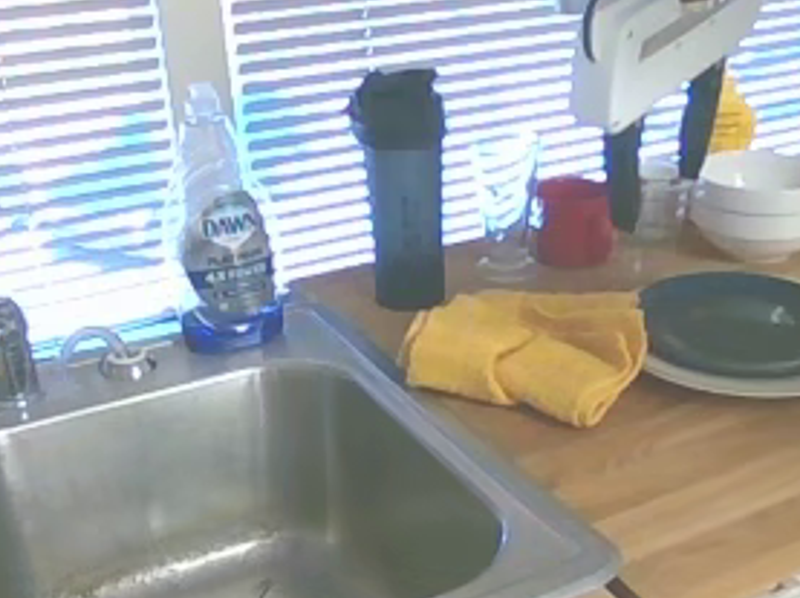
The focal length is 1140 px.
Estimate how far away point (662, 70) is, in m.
0.74
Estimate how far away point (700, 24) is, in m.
0.76
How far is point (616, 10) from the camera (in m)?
0.69
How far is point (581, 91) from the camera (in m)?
0.71
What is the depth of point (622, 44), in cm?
68.7
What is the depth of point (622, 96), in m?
0.71
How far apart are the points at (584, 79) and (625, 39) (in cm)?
3.6
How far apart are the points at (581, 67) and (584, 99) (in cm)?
2.0
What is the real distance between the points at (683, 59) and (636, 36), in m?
0.07
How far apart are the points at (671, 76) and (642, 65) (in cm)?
4.4
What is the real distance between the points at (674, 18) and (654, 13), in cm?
3.5
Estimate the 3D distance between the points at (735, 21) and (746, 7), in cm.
1.6
